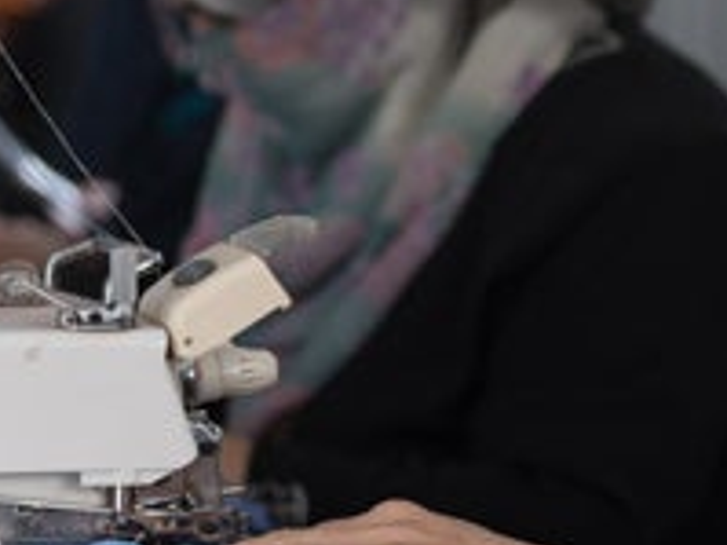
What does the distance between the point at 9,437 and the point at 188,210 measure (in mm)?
2527

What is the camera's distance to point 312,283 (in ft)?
9.98

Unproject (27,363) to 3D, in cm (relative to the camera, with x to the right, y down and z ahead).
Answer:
(-17, 5, 165)

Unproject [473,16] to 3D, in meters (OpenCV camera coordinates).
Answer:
(0.10, -0.24, 3.05)

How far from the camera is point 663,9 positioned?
410cm

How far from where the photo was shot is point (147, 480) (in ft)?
5.53

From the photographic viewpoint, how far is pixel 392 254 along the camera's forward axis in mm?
2897

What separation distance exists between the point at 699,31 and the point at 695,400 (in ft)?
4.53

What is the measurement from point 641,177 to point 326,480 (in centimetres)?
38

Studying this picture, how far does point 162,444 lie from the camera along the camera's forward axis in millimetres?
1680

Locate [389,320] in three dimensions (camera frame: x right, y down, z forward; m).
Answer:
(0.02, 0.04, 2.88)

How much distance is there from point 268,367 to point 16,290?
15cm

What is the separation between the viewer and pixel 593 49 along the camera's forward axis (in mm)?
2920

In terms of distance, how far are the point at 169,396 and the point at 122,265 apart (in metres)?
0.07

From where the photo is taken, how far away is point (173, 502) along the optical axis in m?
1.72

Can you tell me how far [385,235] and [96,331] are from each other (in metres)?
1.32

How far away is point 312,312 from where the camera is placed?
3.04 meters

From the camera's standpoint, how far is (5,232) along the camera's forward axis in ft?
12.9
